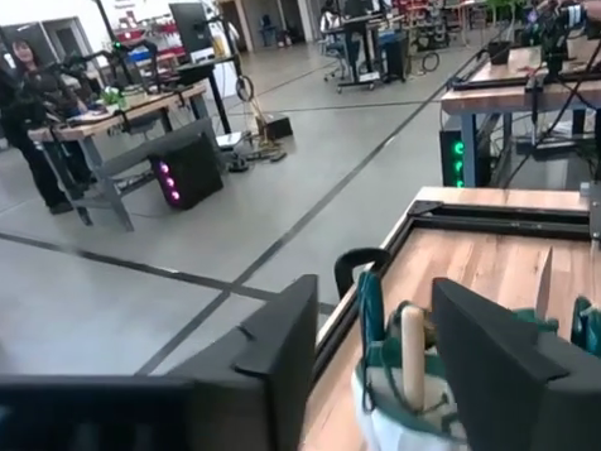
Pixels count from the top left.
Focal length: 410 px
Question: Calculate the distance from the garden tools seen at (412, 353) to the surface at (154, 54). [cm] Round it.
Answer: 414

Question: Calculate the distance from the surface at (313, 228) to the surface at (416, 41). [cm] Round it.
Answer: 398

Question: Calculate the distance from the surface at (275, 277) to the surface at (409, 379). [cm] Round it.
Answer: 200

